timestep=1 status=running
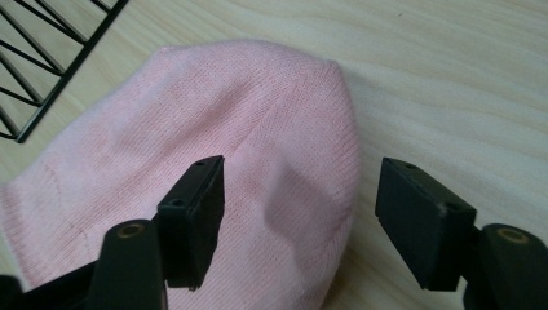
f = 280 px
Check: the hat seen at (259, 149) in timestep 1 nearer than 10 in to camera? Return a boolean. true
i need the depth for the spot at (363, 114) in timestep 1 5.9 in
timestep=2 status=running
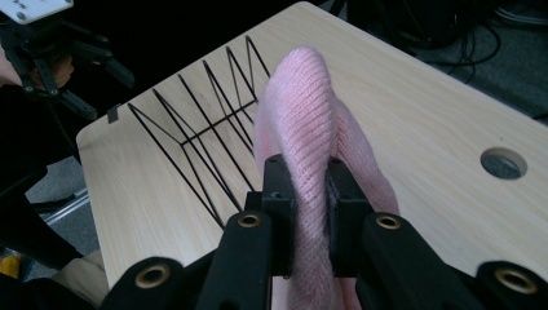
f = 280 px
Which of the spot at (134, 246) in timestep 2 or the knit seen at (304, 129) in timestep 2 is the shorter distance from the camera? the knit seen at (304, 129) in timestep 2
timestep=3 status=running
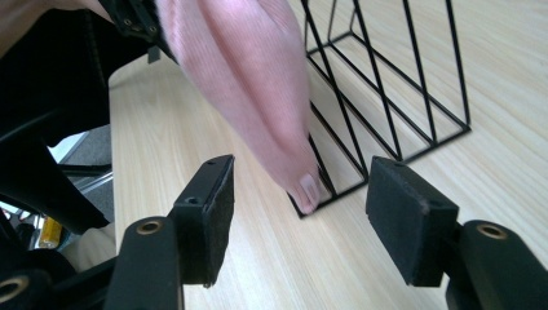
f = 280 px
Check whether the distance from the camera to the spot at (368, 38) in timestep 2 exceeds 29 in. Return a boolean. false
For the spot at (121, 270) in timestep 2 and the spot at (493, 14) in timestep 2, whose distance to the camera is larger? the spot at (493, 14) in timestep 2
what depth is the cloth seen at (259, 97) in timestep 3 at 6.5 in
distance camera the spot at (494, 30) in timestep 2 55.8 in
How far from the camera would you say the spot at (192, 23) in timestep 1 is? 7.7 in
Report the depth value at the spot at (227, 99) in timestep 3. 6.1 in
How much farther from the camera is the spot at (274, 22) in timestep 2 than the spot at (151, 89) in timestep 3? 9.5 in
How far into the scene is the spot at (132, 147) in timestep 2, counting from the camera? 20.3 in
